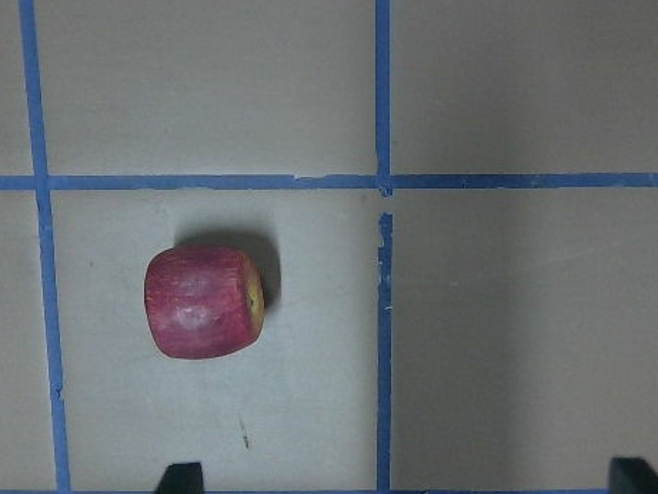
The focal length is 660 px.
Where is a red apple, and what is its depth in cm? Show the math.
Pixel: (204, 301)
Edge pixels: (144, 302), (264, 302)
Size in the image = 264 - 144 = 120 px
Real size ~ 7.6 cm
Depth = focal length * real size / size in the image = 660 * 7.6 / 120 = 41.8 cm
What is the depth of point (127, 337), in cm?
48.3
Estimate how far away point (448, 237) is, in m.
0.468
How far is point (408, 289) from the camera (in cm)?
47.5
